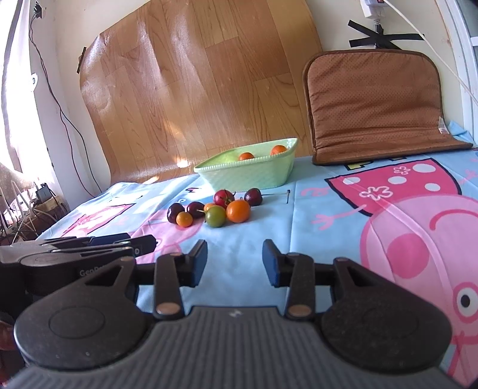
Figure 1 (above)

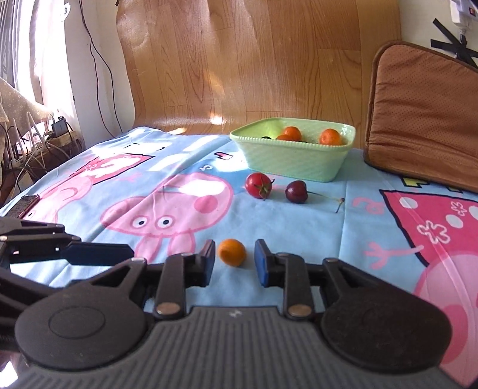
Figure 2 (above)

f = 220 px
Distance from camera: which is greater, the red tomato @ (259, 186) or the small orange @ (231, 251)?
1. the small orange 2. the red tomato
2.
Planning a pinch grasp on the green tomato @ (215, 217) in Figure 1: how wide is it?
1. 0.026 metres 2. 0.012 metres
1.
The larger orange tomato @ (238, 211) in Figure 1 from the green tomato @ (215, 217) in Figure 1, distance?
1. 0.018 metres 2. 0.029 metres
2.
